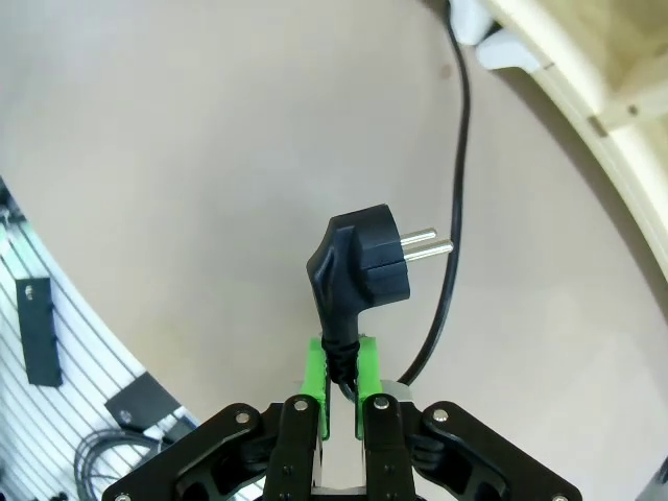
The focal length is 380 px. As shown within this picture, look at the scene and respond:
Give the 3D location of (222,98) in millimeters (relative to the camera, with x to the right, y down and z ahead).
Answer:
(-90, -130, 277)

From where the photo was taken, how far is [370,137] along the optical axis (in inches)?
11.30

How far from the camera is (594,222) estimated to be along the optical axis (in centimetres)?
30.6

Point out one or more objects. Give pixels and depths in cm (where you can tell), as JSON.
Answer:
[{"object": "cable", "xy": [459, 209]}, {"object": "wooden shelf", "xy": [626, 63], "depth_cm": 23.6}]

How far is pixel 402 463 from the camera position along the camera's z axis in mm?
80

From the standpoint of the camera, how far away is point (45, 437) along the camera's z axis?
399 millimetres

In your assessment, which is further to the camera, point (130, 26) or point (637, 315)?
point (637, 315)

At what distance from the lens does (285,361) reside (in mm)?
285

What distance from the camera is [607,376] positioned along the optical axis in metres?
0.31

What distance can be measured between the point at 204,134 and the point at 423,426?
10.41 inches

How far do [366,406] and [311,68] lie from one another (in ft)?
0.88

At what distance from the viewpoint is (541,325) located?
303 mm

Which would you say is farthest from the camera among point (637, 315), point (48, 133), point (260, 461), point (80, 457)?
point (80, 457)

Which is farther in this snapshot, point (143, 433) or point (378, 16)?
point (143, 433)

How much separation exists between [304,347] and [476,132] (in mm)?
228

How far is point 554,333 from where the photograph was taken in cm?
30.5

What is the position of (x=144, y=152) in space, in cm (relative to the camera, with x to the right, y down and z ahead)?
(-15.4, -8.7, 27.2)
